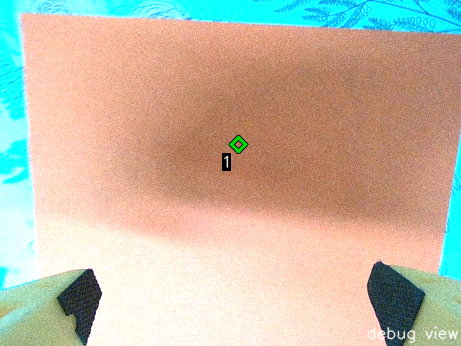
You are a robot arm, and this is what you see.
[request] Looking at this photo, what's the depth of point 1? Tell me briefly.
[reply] It's about 12.8cm away.
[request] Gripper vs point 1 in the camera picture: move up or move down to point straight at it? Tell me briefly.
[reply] In the picture, up.
